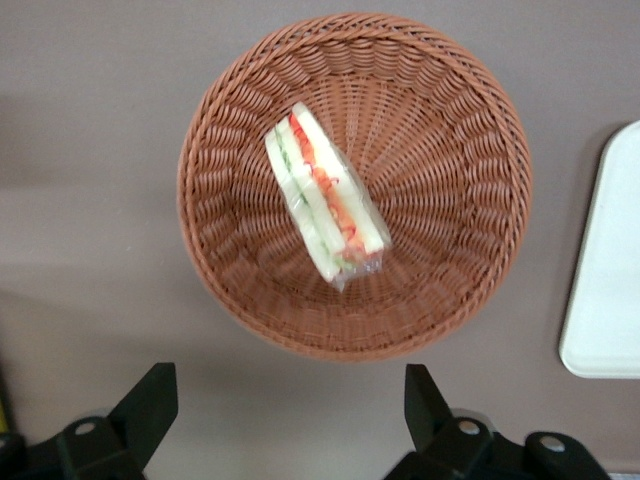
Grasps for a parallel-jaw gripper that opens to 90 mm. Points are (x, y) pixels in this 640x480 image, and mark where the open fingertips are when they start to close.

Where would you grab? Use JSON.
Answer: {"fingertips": [[291, 235], [370, 185]]}

